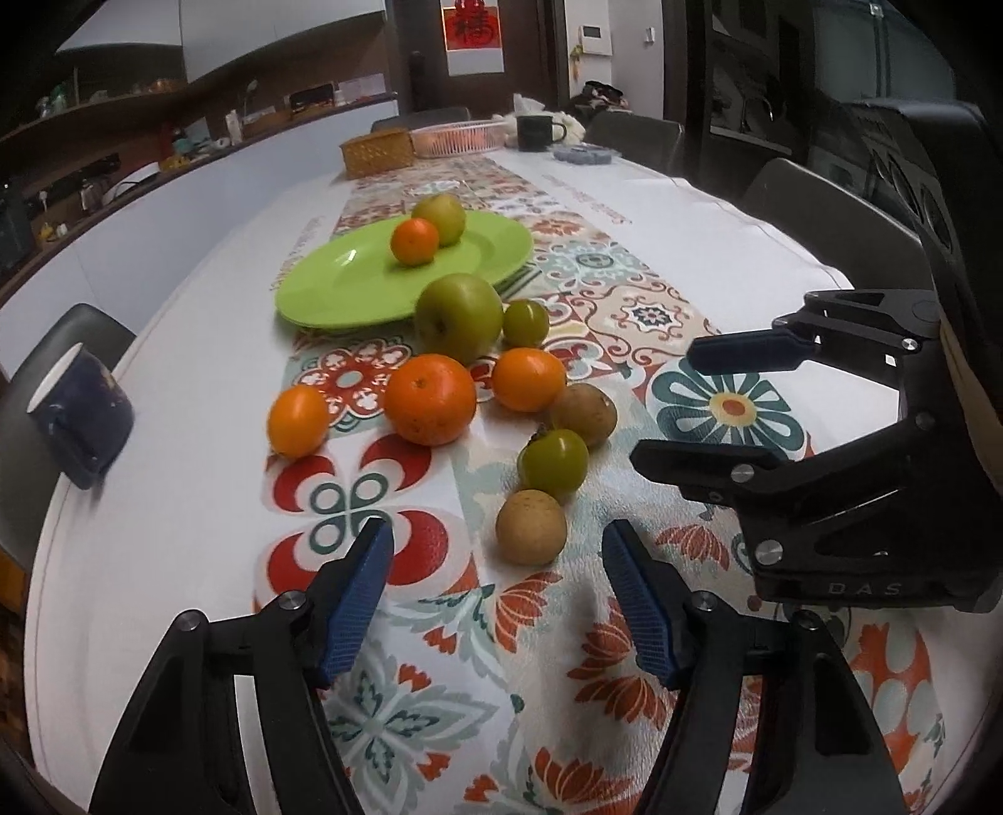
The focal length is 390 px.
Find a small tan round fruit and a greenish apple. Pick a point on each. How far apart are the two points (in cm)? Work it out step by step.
Small tan round fruit: at (531, 525), depth ≈ 12.5 cm
Greenish apple: at (457, 312), depth ≈ 18.4 cm
Offset in the image plane ≈ 9.4 cm
Depth offset = 18.4 − 12.5 = 5.9 cm
Distance = √(offset in the image plane² + depth offset²) = √(9.4² + 5.9²) = 11.1 cm
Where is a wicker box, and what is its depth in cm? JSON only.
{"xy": [381, 151], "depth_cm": 67.5}
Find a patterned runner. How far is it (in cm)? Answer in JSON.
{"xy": [496, 689], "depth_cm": 10.7}
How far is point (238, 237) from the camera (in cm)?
54.4
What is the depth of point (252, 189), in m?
1.358
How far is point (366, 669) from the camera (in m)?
0.113
